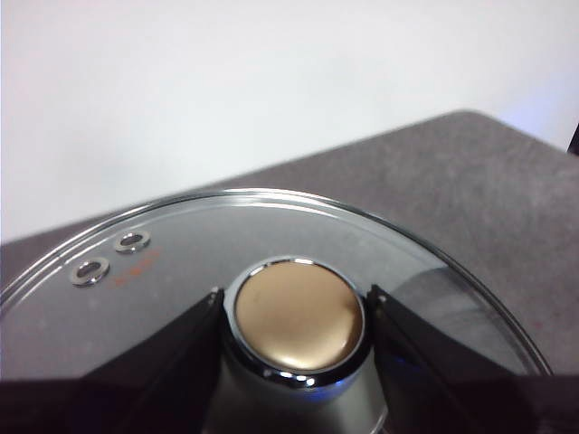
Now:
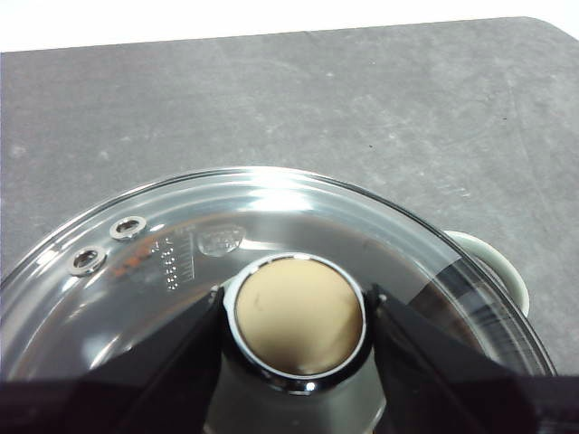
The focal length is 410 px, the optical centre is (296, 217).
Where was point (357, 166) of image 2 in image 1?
hidden
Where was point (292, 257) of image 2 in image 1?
moved
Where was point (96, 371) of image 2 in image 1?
on the gripper
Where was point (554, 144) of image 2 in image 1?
[491, 221]
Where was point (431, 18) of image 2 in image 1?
[383, 129]
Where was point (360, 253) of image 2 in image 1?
hidden
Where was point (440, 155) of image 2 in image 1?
hidden
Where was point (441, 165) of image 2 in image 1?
hidden
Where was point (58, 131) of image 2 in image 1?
hidden
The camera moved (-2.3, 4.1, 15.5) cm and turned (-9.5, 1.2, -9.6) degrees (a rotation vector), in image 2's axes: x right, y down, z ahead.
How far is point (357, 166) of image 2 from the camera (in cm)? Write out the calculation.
Match in image 1: hidden, so can't triangulate
Depth by eye ≈ 46.5 cm
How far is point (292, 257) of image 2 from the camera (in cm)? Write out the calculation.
Match in image 1: it moved, so can't triangulate
Depth by eye ≈ 13.0 cm
